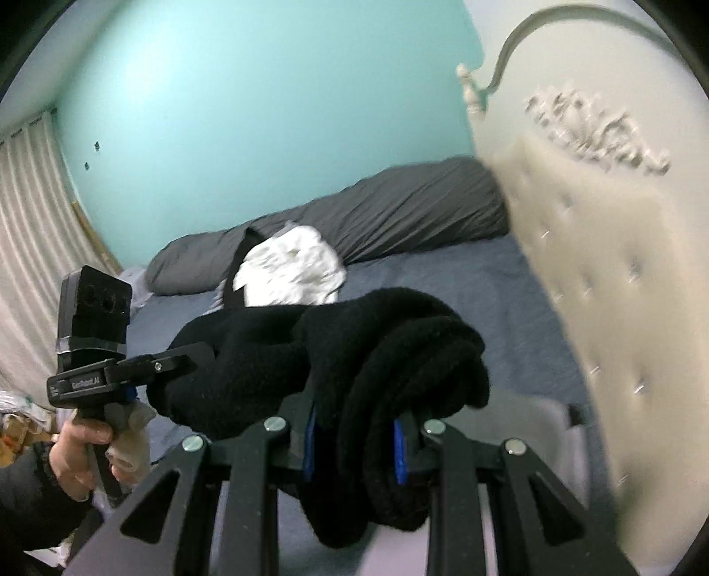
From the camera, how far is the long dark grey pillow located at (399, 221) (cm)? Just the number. 81.0
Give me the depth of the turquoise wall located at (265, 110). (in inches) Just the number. 36.5
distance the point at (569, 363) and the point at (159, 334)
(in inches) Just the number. 57.8
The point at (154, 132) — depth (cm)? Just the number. 99.8
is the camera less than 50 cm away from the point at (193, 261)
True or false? False.
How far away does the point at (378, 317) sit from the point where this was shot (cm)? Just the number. 10.6
